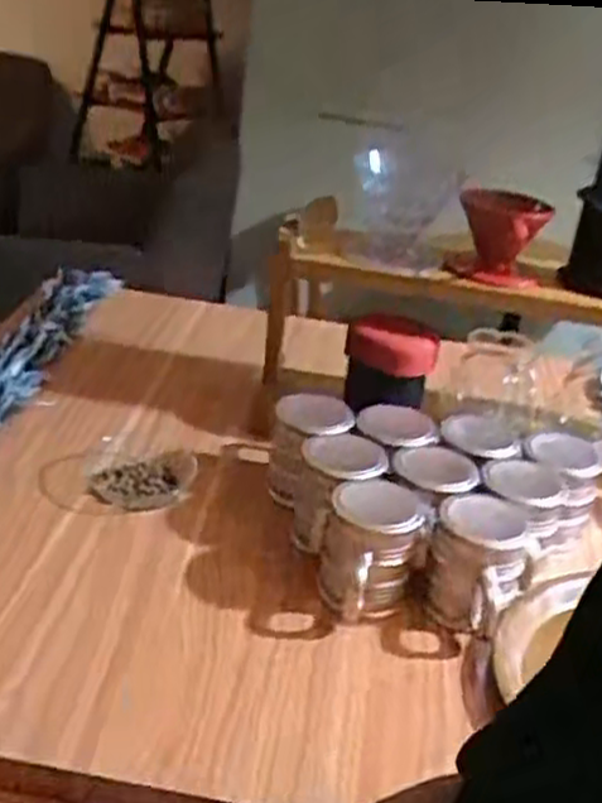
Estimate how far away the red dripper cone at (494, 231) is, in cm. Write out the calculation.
Edge pixels: (459, 197), (554, 215)
True size ≈ 9.7 cm
Size in the image = √((554 − 459)² + (215 − 197)²) = 97 px
Focal length ≈ 920 px
Distance from the camera = focal length × true size ÷ size in the image = 920 × 9.7 ÷ 97 = 92.0 cm
